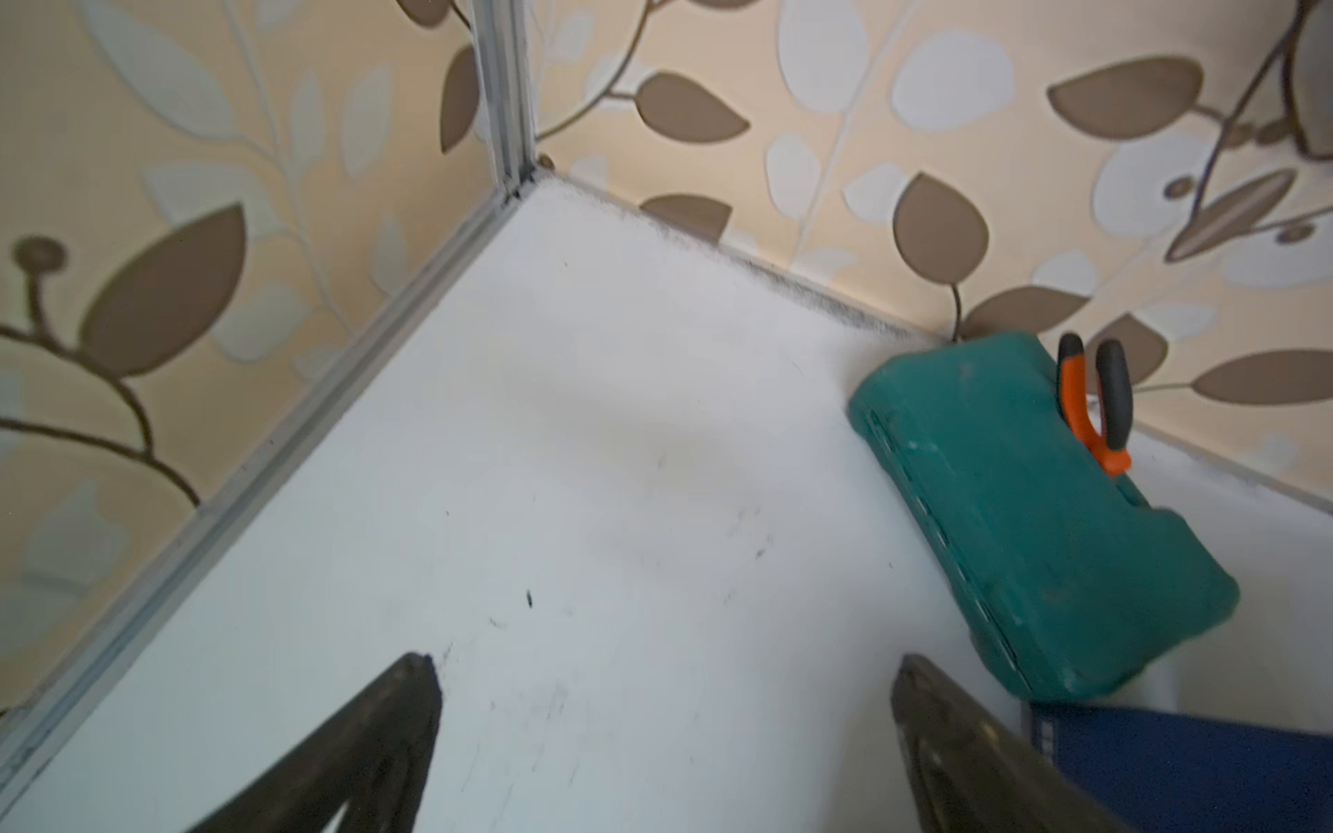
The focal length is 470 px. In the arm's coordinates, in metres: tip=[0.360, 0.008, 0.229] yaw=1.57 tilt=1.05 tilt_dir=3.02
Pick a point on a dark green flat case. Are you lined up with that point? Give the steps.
Dark green flat case: at (1038, 520)
Spot straight below the gripper: (588, 714)
Offset right in the picture ≈ 0.300 m
Offset up in the picture ≈ 0.108 m
Picture right, in the arm's axes = (cos(yaw), sin(yaw)) = (cos(1.57), sin(1.57)) = (0.001, 1.000)
Picture up, in the arm's axes = (-sin(yaw), cos(yaw)) = (-1.000, 0.001)
Move = offset right · picture right + offset up · picture up = 0.300 · (0.001, 1.000) + 0.108 · (-1.000, 0.001) = (-0.108, 0.300) m
Goal = tip + move = (0.360, 0.008) + (-0.108, 0.300) = (0.252, 0.308) m
Distance to move = √((-0.108)² + 0.300²) = 0.319 m
Lined up (within 0.02 m)? 0.319 ≥ 0.02, so no
